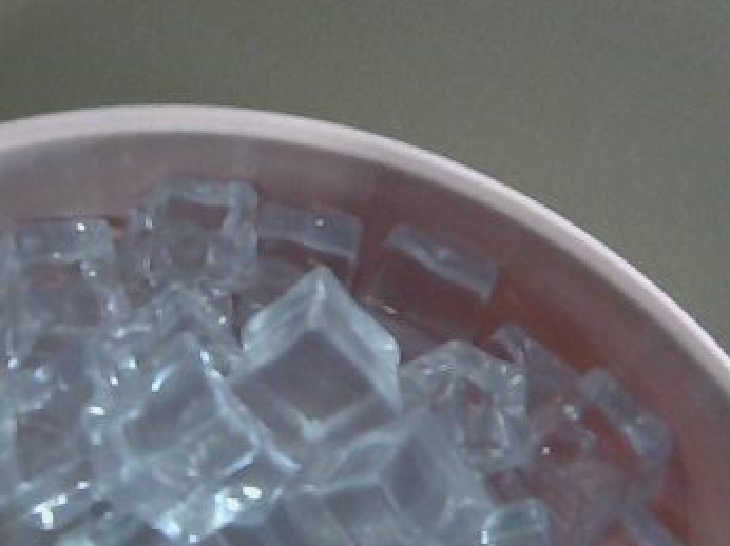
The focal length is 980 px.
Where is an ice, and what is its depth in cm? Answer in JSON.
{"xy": [313, 376], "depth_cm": 16.3}
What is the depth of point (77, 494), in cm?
17.1
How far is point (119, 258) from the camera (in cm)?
17.9
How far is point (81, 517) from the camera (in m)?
0.17
